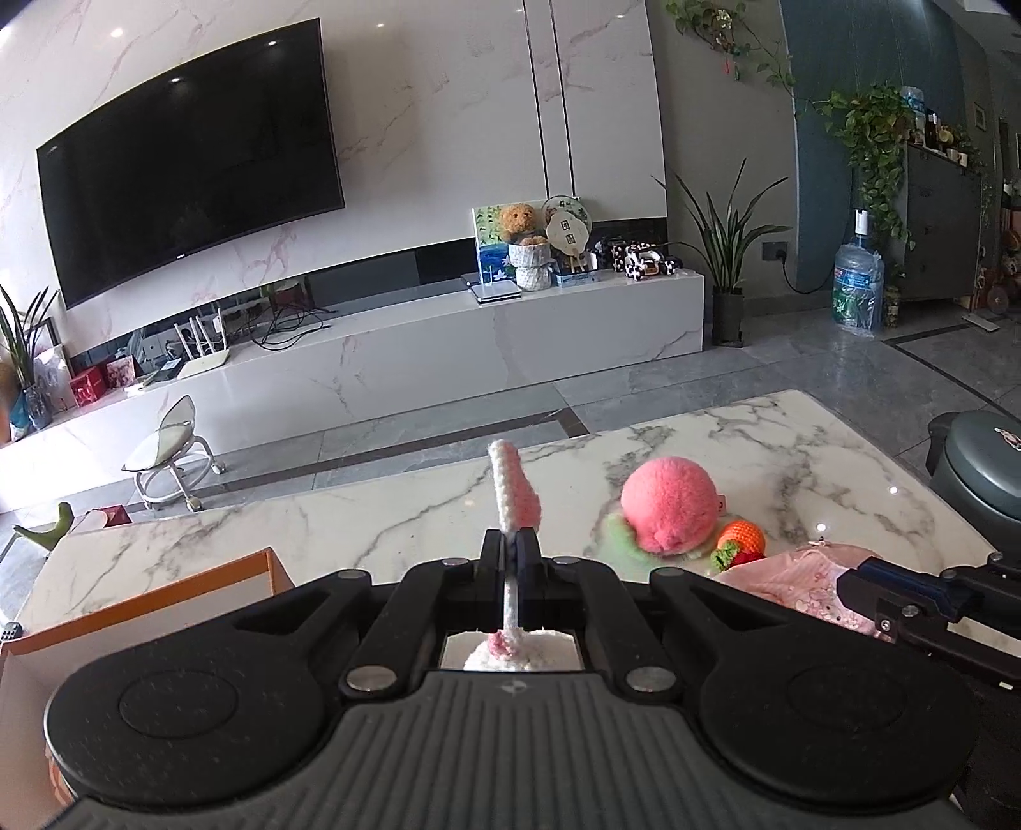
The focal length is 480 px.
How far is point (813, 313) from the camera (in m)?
1.986
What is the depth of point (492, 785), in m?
0.042
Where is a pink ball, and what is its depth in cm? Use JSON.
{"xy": [668, 500], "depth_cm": 35.6}
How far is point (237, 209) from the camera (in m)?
1.226
